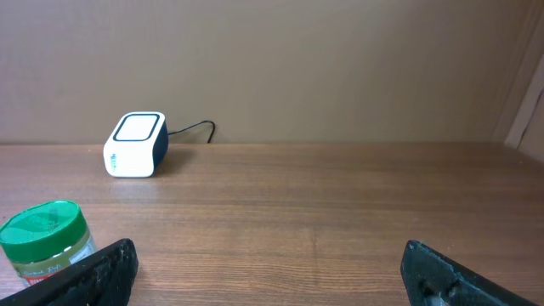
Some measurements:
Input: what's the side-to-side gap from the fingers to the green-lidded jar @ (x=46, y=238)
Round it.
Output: Left: 20 centimetres.
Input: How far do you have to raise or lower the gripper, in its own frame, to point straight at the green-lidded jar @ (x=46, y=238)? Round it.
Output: Down: 10 centimetres.
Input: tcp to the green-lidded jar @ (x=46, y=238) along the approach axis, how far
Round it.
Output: 12 centimetres.
